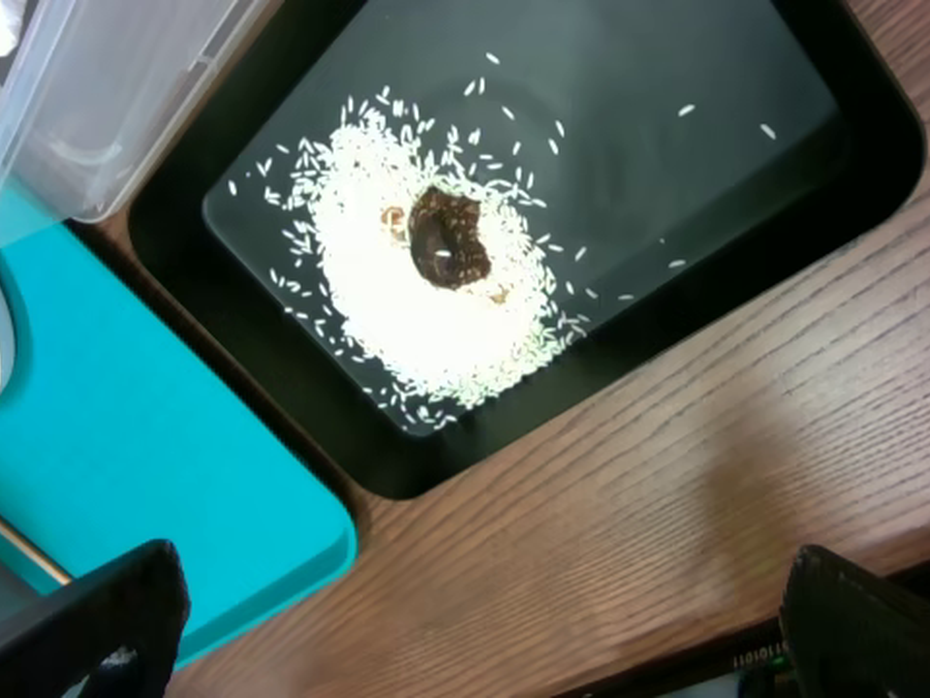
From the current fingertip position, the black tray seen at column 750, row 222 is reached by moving 11 cm to the right, 1 cm up and 18 cm forward.
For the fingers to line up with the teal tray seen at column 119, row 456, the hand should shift 24 cm to the left.
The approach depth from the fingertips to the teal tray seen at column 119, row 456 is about 27 cm.
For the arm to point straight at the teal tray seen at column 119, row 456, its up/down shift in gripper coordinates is 17 cm down.
